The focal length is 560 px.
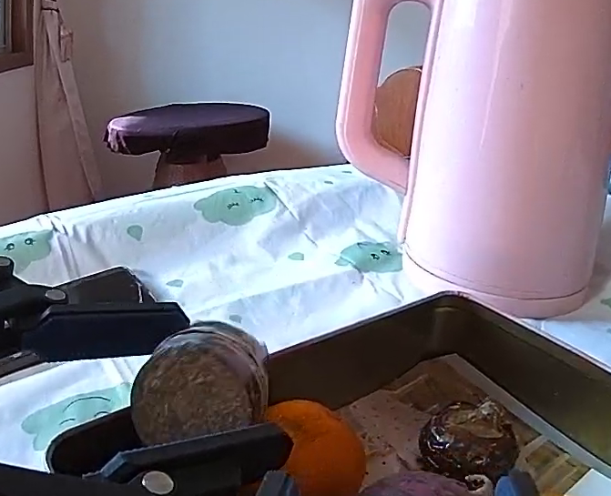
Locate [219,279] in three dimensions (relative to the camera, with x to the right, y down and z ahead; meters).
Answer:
(-0.057, 0.020, 0.373)

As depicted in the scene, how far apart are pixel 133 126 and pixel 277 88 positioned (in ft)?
2.332

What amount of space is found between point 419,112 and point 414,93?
1.259 m

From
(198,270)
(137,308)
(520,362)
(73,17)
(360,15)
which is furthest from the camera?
(73,17)

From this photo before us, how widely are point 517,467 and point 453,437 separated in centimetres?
3.9

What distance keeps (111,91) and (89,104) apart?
0.117 meters

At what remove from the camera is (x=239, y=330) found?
163mm

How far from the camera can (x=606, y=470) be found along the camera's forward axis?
200mm

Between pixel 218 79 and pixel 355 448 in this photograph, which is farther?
pixel 218 79

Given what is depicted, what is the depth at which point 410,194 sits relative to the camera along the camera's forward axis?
0.383 m

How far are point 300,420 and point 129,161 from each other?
2.366 m

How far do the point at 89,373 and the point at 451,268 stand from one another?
227 mm

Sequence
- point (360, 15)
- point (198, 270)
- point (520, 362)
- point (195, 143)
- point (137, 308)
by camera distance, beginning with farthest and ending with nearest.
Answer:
point (195, 143) > point (198, 270) > point (360, 15) > point (520, 362) > point (137, 308)

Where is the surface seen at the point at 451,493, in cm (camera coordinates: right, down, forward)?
(3.9, 6.7, 13.9)

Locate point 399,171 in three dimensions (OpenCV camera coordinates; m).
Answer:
(0.064, -0.054, 0.385)

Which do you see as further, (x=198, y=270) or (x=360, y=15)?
(x=198, y=270)

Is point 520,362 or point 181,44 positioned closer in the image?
point 520,362

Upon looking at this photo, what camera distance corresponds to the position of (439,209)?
1.158ft

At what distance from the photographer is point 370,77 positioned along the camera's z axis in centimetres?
36.9

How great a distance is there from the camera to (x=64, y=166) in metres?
2.143

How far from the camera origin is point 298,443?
0.175m

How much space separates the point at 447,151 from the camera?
34.1cm

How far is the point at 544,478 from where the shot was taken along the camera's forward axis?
0.662ft
